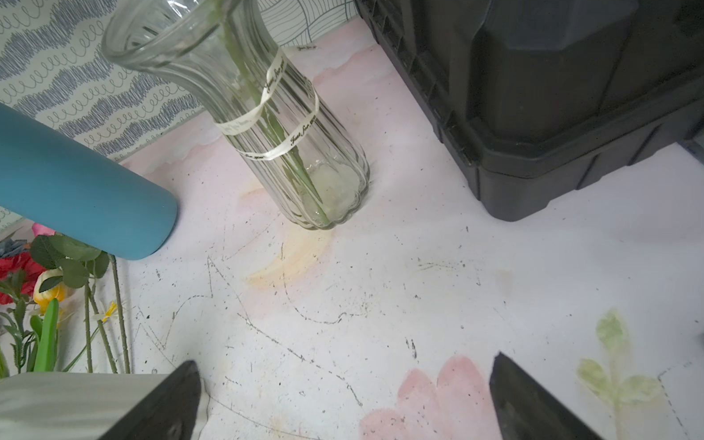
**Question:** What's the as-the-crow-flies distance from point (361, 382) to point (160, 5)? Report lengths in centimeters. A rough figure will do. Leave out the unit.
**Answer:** 29

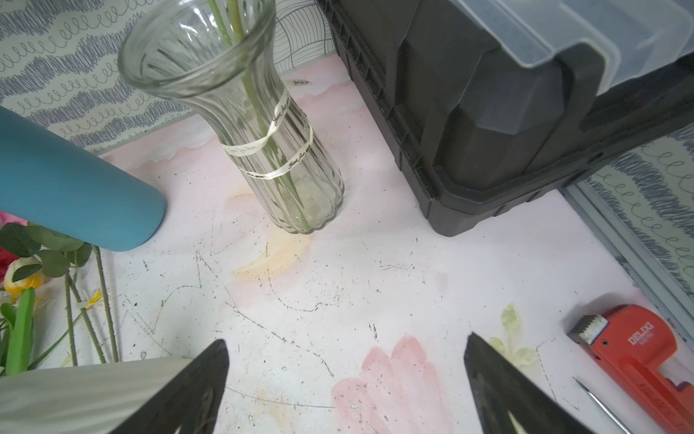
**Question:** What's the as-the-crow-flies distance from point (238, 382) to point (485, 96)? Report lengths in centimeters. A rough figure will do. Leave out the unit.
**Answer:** 32

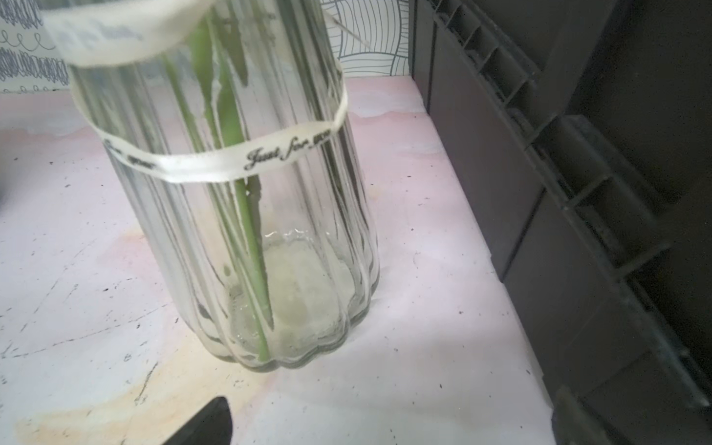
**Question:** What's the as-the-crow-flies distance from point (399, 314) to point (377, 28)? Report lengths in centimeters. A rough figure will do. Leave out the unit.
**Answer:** 32

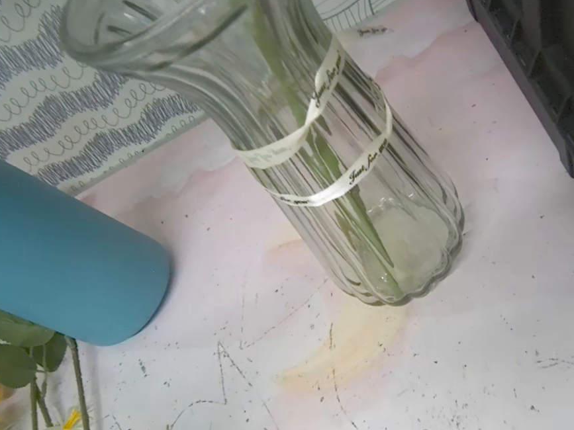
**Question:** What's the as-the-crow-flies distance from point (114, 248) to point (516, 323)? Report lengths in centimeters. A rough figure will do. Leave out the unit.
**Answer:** 32

